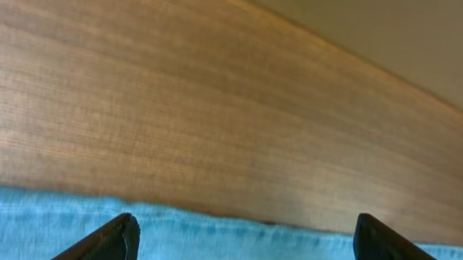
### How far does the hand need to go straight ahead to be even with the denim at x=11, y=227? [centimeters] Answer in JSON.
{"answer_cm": 8.3}

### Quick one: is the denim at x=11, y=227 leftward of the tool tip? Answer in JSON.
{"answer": true}

